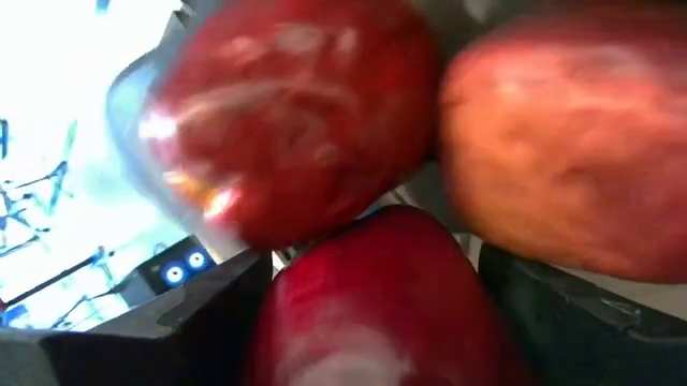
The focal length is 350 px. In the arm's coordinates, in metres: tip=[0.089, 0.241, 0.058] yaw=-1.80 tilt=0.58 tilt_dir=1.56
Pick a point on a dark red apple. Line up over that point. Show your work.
Dark red apple: pixel (380, 317)
Going straight down, the gripper lands at: (378, 257)
Offset right in the picture ≈ 0.018 m
Offset up in the picture ≈ 0.012 m (measured parallel to the ground, though from here the point appears below the landing spot)
Picture right, in the arm's axes = (cos(yaw), sin(yaw)) = (cos(-1.80), sin(-1.80)) = (-0.227, -0.974)
Picture up, in the arm's axes = (-sin(yaw), cos(yaw)) = (0.974, -0.227)
Move = offset right × picture right + offset up × picture up = 0.018 × (-0.227, -0.974) + 0.012 × (0.974, -0.227) = (0.008, -0.020) m
Target = tip + move = (0.089, 0.241) + (0.008, -0.020) = (0.097, 0.221) m
Length of the move = √(0.008² + (-0.020)²) = 0.022 m
Already lined up (within 0.02 m)? 0.022 ≥ 0.02, so no
